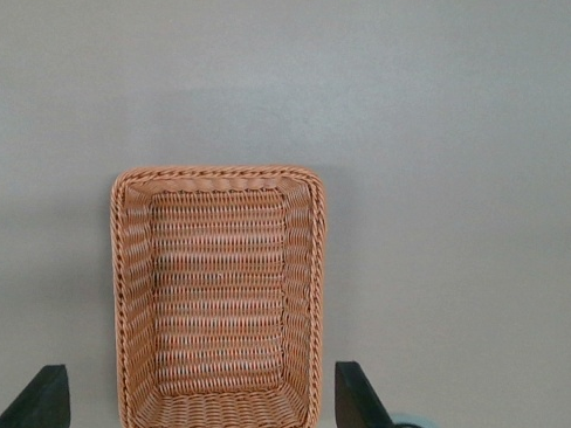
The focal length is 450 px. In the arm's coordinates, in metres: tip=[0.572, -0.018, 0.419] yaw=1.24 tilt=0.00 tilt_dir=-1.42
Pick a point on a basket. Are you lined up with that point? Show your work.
Basket: at (130, 298)
Where the gripper would land: (221, 217)
Offset right in the image ~ -0.108 m
Offset up in the image ~ -0.091 m
Image right, in the arm's axes = (cos(yaw), sin(yaw)) = (cos(1.24), sin(1.24)) = (0.325, 0.946)
Image up, in the arm's axes = (-sin(yaw), cos(yaw)) = (-0.946, 0.325)
Move = offset right * image right + offset up * image up = -0.108 * (0.325, 0.946) + (-0.091) * (-0.946, 0.325) = (0.051, -0.132) m
Goal = tip + move = (0.572, -0.018) + (0.051, -0.132) = (0.623, -0.150) m
Length of the move = sqrt(0.051**2 + (-0.132)**2) = 0.142 m
Lined up (within 0.02 m)? 0.142 >= 0.02, so no
